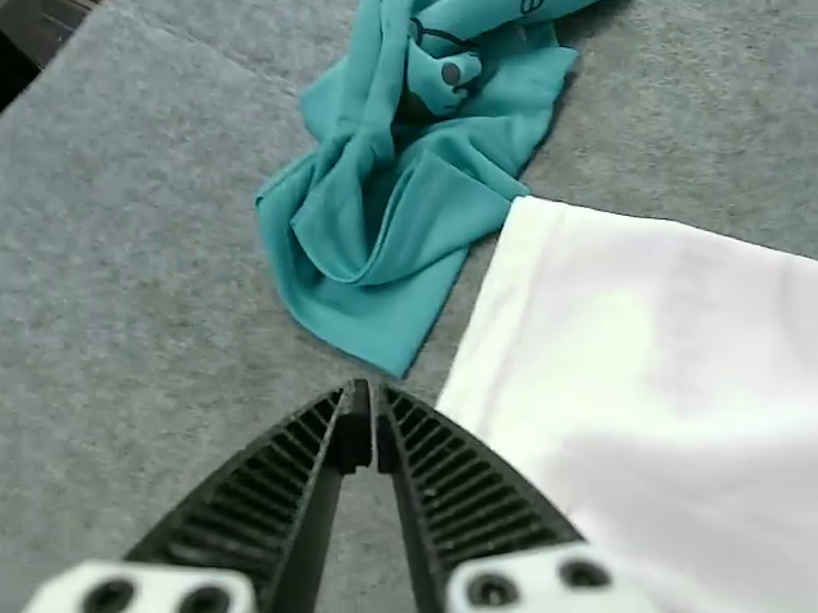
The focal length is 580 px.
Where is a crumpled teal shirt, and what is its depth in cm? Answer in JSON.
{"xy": [409, 190], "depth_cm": 24.5}
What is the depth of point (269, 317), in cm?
26.5
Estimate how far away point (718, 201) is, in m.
0.242
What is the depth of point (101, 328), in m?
0.281
